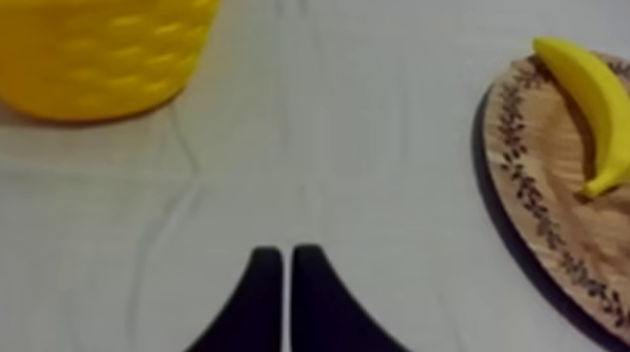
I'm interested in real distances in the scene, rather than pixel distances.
pixel x=523, y=321 to pixel x=238, y=157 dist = 209 mm.
pixel x=238, y=157 distance from lens = 393 mm.
pixel x=331, y=75 camera depth = 467 mm.
greater camera distance (pixel x=585, y=11, pixel x=523, y=321) = Pixel x=585, y=11.
pixel x=357, y=171 z distance from camera = 399 mm.
pixel x=294, y=65 observed depth = 469 mm.
estimated depth of pixel x=394, y=172 = 403 mm.
